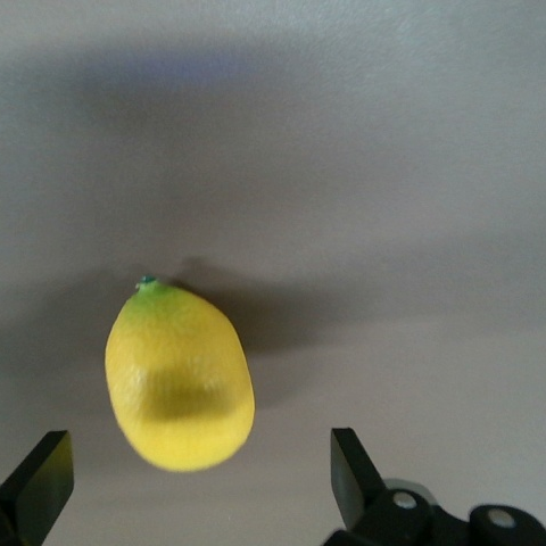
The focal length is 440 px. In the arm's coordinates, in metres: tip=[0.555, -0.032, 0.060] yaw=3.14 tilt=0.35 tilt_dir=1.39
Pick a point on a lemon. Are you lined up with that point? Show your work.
Lemon: at (179, 381)
Where the gripper would land: (207, 401)
Error right in the image ≈ -0.011 m
Error up in the image ≈ 0.008 m
Image right, in the arm's axes = (cos(yaw), sin(yaw)) = (cos(3.14), sin(3.14)) = (-1.000, 0.002)
Image up, in the arm's axes = (-sin(yaw), cos(yaw)) = (-0.002, -1.000)
Move = error right × image right + error up × image up = -0.011 × (-1.000, 0.002) + 0.008 × (-0.002, -1.000) = (0.011, -0.008) m
New position = tip + move = (0.555, -0.032) + (0.011, -0.008) = (0.566, -0.040) m
Length of the move = √(0.011² + (-0.008)²) = 0.014 m
Lined up (within 0.02 m)? 0.014 < 0.02, so yes
